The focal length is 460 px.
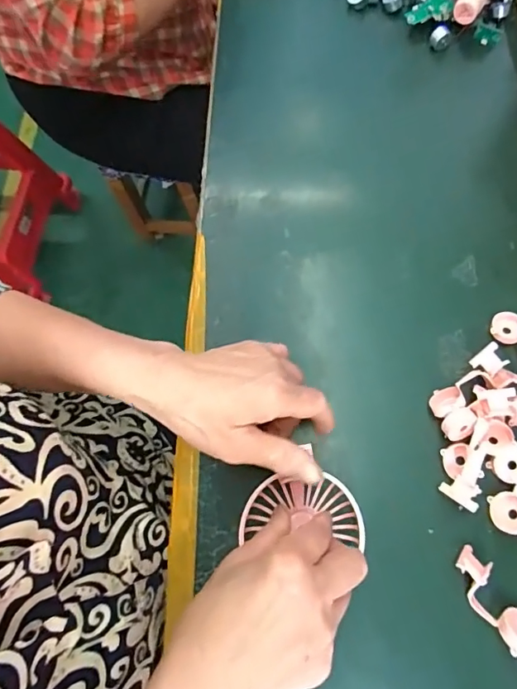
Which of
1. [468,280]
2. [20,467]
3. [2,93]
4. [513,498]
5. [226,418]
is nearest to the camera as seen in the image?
[20,467]

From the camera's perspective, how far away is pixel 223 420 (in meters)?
0.33

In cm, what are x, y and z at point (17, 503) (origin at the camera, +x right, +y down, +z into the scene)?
(-12.1, 7.8, 26.6)

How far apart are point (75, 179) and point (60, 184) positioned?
0.05 meters

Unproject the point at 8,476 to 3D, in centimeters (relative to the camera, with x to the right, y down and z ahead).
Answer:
(-12.4, 6.4, 26.2)

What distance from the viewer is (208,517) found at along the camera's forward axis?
39.3 centimetres

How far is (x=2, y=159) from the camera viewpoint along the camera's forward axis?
112.7cm

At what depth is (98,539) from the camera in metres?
0.34

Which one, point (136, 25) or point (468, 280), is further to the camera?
point (136, 25)

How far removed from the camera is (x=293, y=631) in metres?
0.28

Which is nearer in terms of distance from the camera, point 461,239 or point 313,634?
point 313,634

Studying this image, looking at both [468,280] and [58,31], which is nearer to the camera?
[468,280]

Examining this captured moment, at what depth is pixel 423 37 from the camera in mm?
498

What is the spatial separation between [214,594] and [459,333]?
0.928 ft

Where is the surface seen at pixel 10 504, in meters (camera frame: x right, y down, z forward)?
(-0.123, 0.078, 0.263)

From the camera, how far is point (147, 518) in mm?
381

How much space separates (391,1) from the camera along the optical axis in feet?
1.63

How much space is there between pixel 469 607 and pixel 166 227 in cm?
106.1

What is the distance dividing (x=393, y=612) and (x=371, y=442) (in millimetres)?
121

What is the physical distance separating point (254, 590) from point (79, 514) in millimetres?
115

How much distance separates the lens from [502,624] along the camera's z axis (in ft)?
1.11

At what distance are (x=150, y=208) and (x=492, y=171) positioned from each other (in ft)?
3.07

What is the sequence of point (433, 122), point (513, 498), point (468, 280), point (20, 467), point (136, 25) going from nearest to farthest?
1. point (20, 467)
2. point (513, 498)
3. point (468, 280)
4. point (433, 122)
5. point (136, 25)
